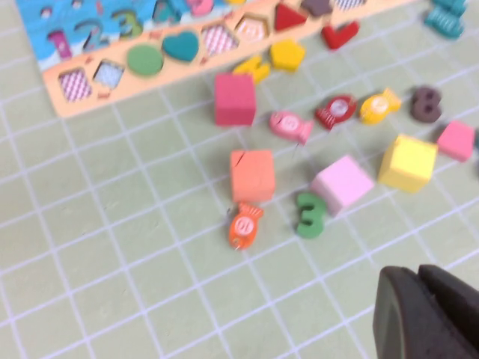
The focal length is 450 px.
Input: With the camera turned upside down around its lens axis, which side of the pink block at (x=341, y=183) would the yellow H-shaped block at (x=251, y=66) be on, left or right?
A: right
B: left
Output: A: right
Input: If every pixel's x is replaced by the image width minus x, which side of the yellow H-shaped block at (x=251, y=66) does the pink block at (x=341, y=183) land on, left or right?
A: left
B: right
Output: A: left
